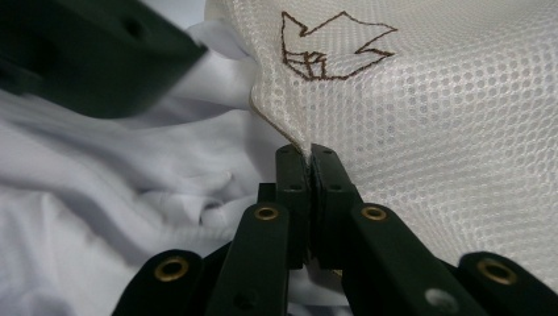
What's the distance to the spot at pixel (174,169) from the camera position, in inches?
approx. 5.1 in

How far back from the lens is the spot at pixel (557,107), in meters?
approx. 0.122 m

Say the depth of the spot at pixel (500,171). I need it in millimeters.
approx. 127 mm

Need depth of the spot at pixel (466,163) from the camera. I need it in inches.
approx. 4.9 in

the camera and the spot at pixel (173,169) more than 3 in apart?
yes

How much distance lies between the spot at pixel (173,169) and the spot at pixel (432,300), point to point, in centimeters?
approx. 11.2 cm

